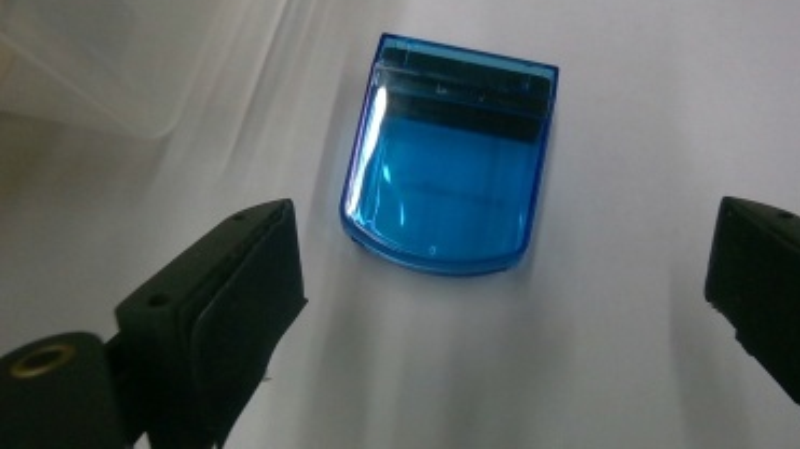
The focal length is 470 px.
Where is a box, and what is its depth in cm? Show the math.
Pixel: (449, 154)
Edge pixels: (426, 269), (468, 51)
Span in the image = √((468 - 426)² + (269 - 51)²) = 222 px
True span ≈ 6.1 cm
Distance from the camera = focal length · true span / span in the image = 470 · 6.1 / 222 = 12.9 cm
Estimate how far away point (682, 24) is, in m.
0.167
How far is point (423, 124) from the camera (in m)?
0.127
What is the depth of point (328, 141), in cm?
14.1
